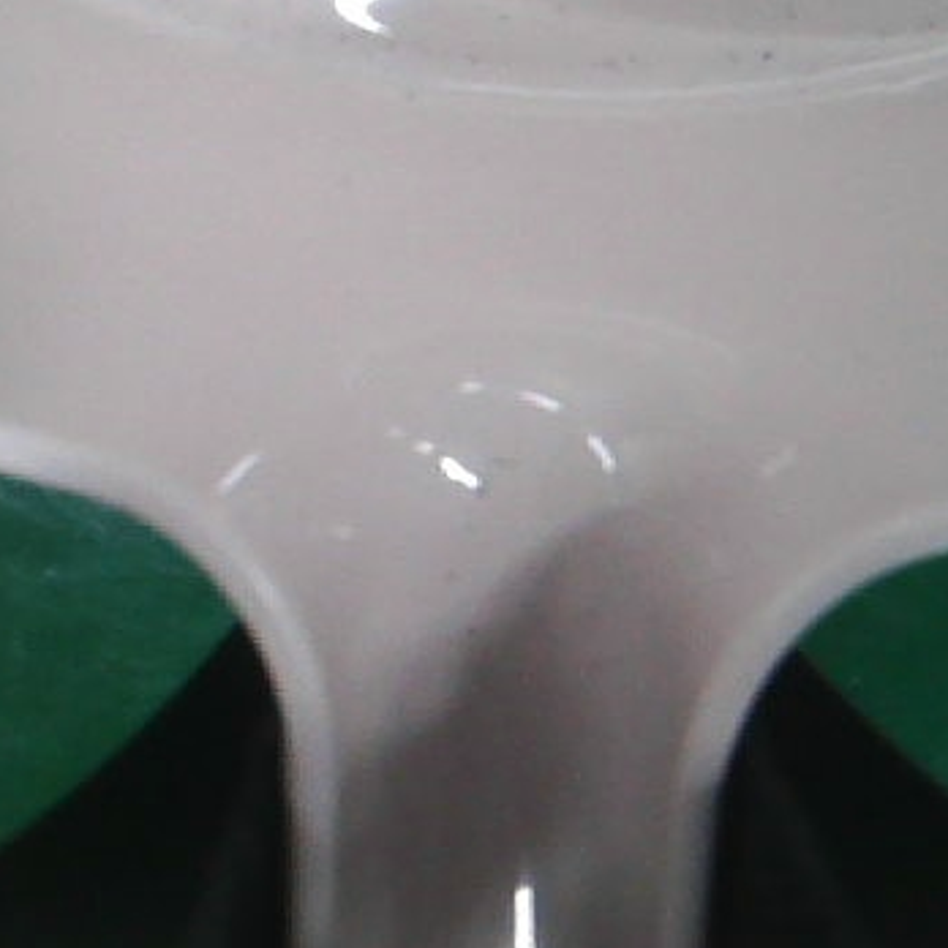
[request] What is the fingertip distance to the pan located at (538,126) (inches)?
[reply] About 1.9 in.
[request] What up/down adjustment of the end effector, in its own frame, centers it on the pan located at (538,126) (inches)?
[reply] 1.6 in up.
